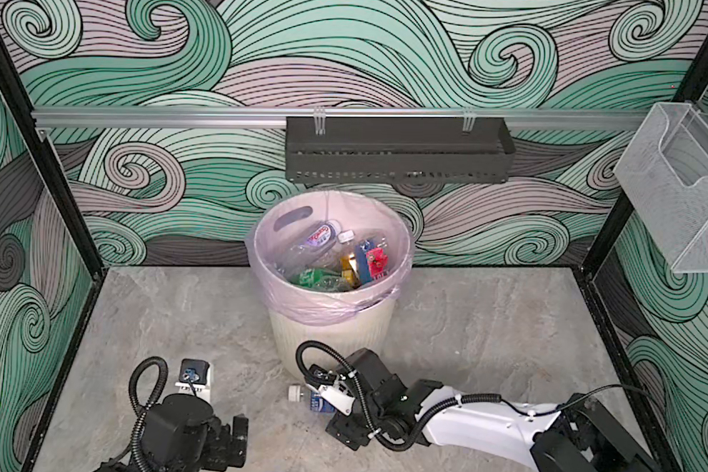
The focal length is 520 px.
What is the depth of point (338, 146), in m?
0.97
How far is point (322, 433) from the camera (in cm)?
96.4
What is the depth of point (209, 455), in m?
0.68
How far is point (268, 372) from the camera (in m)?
1.05
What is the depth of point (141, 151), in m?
1.04
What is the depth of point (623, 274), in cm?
114.9
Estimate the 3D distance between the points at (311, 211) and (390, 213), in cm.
15.0
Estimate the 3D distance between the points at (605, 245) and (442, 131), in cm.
52.2
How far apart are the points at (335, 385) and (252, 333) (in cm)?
35.1
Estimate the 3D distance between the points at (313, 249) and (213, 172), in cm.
31.6
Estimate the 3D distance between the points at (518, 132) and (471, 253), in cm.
31.5
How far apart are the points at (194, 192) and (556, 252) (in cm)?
86.0
